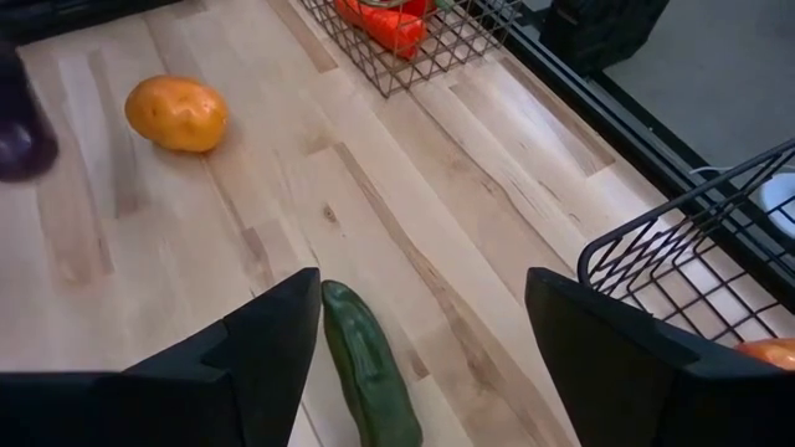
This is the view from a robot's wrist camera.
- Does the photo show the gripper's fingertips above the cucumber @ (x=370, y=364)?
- Yes.
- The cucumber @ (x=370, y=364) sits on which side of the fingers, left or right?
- To grasp the cucumber @ (x=370, y=364), the jaws have to slide left.
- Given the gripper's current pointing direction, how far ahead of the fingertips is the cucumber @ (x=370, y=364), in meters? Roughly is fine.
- To be level with the cucumber @ (x=370, y=364), the gripper must still advance 0.11 meters.
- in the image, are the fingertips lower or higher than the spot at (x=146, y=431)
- The fingertips are higher in the image.
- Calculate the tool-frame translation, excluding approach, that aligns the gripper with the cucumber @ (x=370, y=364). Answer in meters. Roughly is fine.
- To line the gripper up with the cucumber @ (x=370, y=364) in its own frame, it should move 0.03 meters left and 0.12 meters down.
